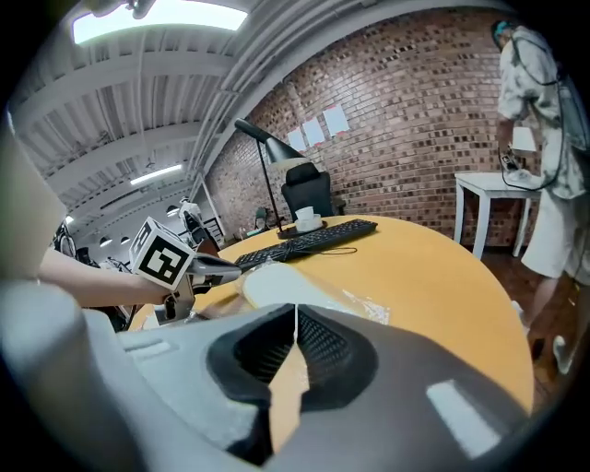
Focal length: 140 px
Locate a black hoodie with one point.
I don't see a black hoodie.
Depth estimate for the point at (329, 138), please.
about 1.33 meters
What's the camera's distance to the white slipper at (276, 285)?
about 0.24 meters
